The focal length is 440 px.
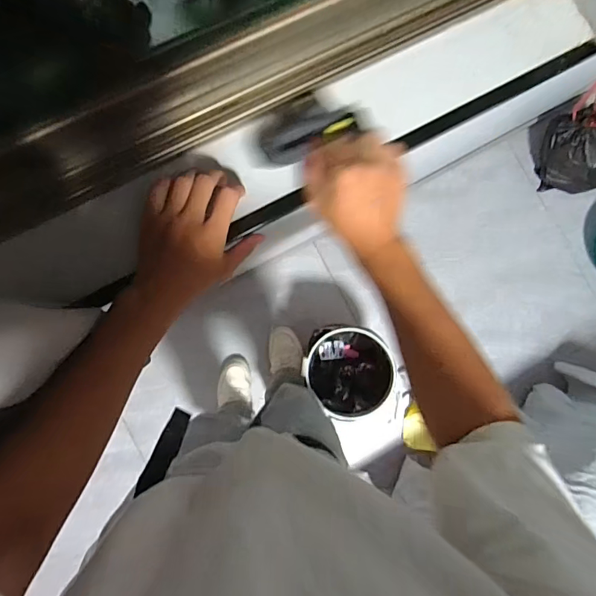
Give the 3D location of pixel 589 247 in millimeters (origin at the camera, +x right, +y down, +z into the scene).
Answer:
(1104, -203, 1587)

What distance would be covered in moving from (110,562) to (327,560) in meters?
0.151

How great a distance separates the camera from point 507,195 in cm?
152.8

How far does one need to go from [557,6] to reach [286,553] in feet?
2.173

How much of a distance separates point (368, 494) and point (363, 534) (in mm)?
51

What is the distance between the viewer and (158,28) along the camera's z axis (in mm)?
492

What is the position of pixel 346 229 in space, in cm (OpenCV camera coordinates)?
(5.0, -7.3, 43.7)

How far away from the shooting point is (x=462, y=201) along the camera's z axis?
1565 mm

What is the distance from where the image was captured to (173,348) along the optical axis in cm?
152.1

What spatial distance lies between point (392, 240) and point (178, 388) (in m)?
1.217

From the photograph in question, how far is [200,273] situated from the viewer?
0.449 metres

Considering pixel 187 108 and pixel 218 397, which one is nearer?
pixel 187 108

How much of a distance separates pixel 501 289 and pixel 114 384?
1.448 m

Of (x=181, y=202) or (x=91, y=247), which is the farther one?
(x=91, y=247)

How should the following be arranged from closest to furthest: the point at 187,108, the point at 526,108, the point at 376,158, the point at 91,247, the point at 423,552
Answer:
the point at 423,552 → the point at 376,158 → the point at 187,108 → the point at 91,247 → the point at 526,108

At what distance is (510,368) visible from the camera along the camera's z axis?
4.980 ft

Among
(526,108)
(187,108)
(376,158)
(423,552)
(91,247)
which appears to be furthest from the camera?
(526,108)

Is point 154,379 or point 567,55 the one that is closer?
point 567,55

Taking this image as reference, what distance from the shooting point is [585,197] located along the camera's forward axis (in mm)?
1555

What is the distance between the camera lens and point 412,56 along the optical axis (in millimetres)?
501

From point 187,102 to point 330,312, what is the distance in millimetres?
1050

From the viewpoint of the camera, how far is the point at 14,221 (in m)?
0.478

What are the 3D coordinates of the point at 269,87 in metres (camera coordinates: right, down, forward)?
(-0.034, -0.250, 0.485)
